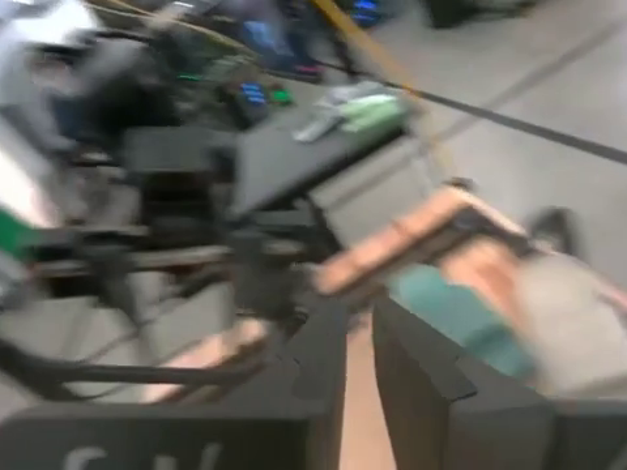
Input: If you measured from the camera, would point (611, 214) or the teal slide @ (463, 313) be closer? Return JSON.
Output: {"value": "teal slide @ (463, 313)"}
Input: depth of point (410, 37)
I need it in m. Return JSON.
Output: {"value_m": 5.076}
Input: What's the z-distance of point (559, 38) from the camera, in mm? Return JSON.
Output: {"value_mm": 3133}
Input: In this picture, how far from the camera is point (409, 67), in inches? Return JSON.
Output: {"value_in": 171.6}
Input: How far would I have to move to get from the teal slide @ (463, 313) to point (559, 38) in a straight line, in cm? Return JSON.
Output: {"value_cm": 345.4}
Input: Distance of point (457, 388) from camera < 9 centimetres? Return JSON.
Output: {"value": true}
